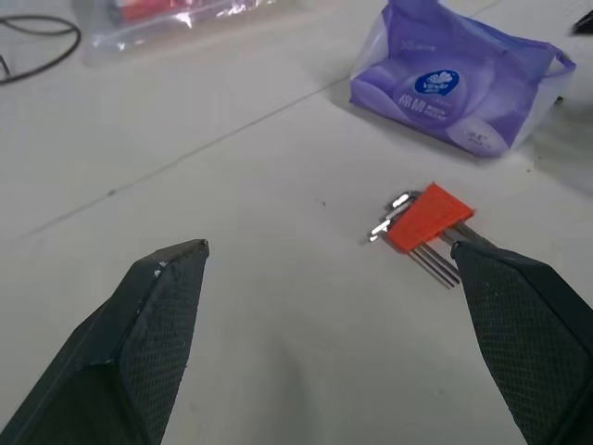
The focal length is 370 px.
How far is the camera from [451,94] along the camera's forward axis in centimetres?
23.6

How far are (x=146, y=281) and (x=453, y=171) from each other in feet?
0.717

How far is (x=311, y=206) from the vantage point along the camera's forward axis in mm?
218

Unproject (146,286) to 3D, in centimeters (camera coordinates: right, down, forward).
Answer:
(-2.8, 1.2, 6.8)

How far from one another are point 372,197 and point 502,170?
0.092 meters

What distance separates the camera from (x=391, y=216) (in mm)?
211

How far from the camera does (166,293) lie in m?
0.072

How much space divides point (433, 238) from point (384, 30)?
0.548ft

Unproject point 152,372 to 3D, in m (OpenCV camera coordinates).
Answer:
(-0.026, 0.027, 0.066)

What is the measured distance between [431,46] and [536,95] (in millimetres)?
77

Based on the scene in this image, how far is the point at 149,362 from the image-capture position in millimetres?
65

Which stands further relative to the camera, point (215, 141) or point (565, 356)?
point (215, 141)

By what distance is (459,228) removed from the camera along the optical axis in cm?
20.3

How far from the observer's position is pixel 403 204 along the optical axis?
21.6 centimetres

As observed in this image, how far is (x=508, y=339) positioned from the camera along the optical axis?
0.077m

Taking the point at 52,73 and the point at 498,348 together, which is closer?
the point at 498,348

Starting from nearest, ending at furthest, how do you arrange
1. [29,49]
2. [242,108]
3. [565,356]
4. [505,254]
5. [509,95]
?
[565,356]
[505,254]
[509,95]
[242,108]
[29,49]
